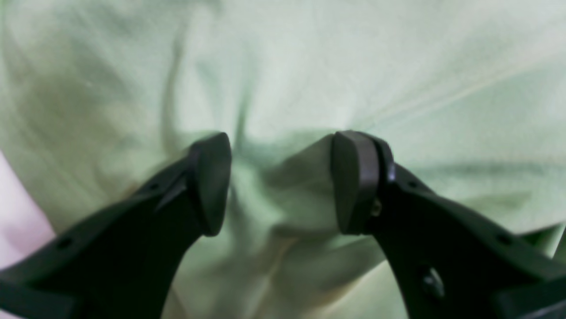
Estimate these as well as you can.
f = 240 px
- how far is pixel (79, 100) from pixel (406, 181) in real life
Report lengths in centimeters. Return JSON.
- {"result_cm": 14.2}
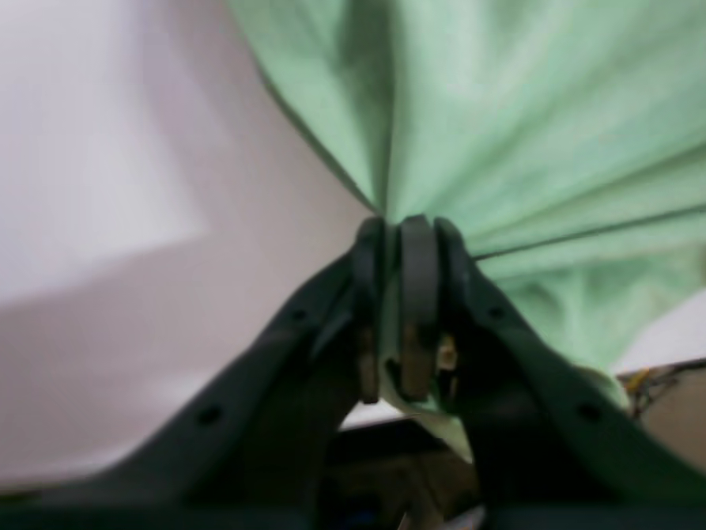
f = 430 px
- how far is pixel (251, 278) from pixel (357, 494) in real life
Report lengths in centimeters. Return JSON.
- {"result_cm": 53.4}
